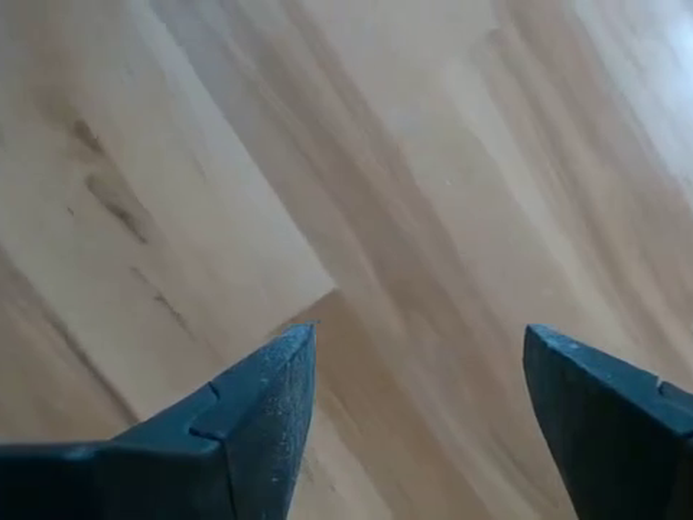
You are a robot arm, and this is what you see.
[INFO] the surface at (614, 234) z distance from camera: 8 inches.
[INFO] more distant: the surface at (475, 363) or the surface at (583, 374): The surface at (475, 363).
[INFO] distance from camera to the surface at (67, 126): 7 inches.
